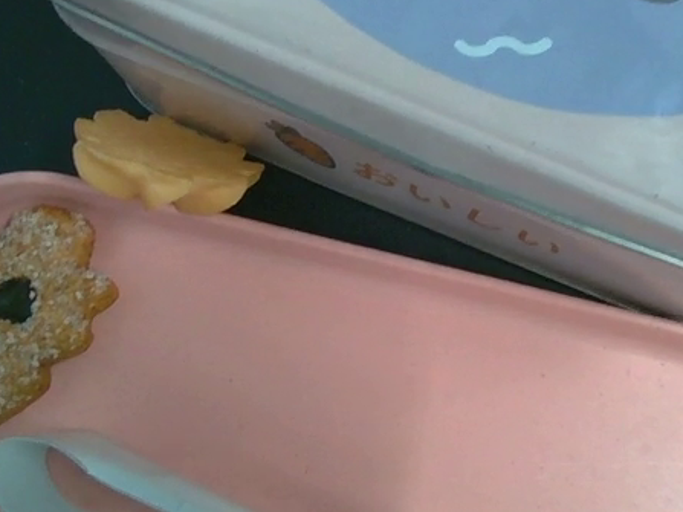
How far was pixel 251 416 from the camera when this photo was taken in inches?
6.65

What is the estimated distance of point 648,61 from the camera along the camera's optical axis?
0.113m

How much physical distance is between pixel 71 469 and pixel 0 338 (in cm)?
3.6

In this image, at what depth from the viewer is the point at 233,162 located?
0.563 ft

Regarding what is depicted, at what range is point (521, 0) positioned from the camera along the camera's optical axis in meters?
0.116

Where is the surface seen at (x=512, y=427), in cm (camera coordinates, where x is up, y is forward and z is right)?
(-4.4, 16.5, 4.4)

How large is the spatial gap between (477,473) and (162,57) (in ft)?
0.391

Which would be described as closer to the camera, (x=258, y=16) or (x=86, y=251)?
(x=258, y=16)

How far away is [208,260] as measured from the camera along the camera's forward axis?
6.98 inches

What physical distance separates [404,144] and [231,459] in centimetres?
9.2

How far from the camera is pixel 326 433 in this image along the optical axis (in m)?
0.167

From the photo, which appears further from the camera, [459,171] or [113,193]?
[113,193]

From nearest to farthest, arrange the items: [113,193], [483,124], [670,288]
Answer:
1. [483,124]
2. [670,288]
3. [113,193]

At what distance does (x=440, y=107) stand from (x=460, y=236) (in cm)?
6.0

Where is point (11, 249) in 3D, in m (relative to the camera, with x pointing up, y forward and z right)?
(0.001, 0.175, -0.081)

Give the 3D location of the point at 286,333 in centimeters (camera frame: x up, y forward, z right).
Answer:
(-2.0, 17.2, -1.4)

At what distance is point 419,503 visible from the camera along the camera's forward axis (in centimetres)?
16.3

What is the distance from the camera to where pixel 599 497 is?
161 mm

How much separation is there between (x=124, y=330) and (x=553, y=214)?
11.1cm

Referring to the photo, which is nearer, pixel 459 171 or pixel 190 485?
pixel 459 171

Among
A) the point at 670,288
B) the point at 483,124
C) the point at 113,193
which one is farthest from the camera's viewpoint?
the point at 113,193

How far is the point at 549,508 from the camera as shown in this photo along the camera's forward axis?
0.161 m

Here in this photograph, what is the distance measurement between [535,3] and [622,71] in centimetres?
2.0
